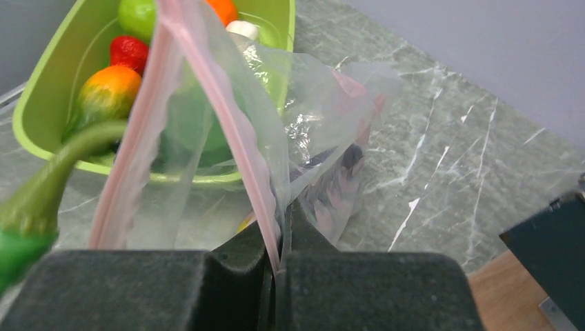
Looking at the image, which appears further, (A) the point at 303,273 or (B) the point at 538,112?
(B) the point at 538,112

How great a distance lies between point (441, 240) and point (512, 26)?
0.342 metres

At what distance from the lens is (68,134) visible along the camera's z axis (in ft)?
1.145

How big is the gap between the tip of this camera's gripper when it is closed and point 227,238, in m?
0.236

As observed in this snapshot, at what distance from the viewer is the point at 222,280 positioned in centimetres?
4.1

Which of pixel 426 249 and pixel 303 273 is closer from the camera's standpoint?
pixel 303 273

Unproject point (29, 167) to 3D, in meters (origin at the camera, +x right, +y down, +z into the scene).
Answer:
(-0.330, 0.004, 0.363)

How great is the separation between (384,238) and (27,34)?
56.1 cm

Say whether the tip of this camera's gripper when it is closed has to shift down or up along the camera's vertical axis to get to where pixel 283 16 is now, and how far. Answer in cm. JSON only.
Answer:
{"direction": "up", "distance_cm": 24.6}

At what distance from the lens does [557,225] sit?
0.111 metres

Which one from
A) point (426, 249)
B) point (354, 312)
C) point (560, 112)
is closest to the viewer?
point (354, 312)

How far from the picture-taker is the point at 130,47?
0.393 metres

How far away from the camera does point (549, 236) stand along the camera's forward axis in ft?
0.378

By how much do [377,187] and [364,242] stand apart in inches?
3.20

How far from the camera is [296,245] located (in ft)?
0.276

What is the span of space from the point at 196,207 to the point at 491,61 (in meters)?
0.524

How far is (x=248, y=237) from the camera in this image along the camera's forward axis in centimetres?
9.1

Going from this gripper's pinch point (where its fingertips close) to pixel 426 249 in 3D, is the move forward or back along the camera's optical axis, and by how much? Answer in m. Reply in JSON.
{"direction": "forward", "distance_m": 0.242}

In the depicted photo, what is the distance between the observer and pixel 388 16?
55.8cm

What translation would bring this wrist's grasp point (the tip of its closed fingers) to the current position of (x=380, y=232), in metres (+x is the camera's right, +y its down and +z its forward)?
(0.114, 0.071, 0.242)

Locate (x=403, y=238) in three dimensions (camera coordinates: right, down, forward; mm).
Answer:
(140, 99, 393)

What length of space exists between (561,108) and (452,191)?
25.1 cm

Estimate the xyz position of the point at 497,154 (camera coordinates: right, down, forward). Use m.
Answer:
(0.321, -0.015, 0.476)

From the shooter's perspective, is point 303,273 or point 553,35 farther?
point 553,35

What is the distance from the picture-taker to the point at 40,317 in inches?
1.15

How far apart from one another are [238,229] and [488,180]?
1.237ft

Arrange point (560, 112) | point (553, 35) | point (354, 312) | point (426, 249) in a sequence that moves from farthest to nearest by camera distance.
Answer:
point (560, 112), point (553, 35), point (426, 249), point (354, 312)
